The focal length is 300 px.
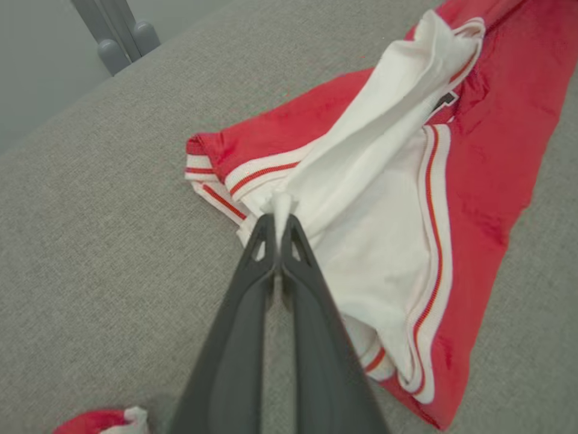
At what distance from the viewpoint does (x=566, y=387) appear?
6.59 inches

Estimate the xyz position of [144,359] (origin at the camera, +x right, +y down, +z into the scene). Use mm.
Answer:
(-80, 79, 158)

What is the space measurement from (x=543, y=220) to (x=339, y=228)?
0.459 feet

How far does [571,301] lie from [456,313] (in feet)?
0.257

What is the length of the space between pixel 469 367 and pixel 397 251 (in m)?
0.070

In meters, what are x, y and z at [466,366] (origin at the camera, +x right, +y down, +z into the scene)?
(0.093, 0.079, 0.161)

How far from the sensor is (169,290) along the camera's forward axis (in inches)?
6.78

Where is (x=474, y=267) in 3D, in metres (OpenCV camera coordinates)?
(0.110, 0.030, 0.182)

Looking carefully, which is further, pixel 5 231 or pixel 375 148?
pixel 5 231

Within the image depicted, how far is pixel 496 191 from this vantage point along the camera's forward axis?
0.203 meters

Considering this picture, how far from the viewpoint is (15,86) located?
41.1cm

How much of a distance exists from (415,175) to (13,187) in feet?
0.973

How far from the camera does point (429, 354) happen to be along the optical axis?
0.505 feet

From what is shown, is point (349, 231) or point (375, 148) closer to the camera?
point (375, 148)

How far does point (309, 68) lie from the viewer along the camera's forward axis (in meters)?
0.248

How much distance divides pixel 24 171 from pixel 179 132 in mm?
132

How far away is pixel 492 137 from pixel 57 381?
320 mm

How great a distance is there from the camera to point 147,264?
178 millimetres

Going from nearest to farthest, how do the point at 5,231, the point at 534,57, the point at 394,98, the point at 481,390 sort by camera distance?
the point at 394,98, the point at 481,390, the point at 5,231, the point at 534,57

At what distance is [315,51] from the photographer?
10.15 inches

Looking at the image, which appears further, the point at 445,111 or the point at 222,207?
the point at 445,111

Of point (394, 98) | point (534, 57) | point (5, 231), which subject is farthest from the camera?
point (534, 57)

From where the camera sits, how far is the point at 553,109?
231 mm
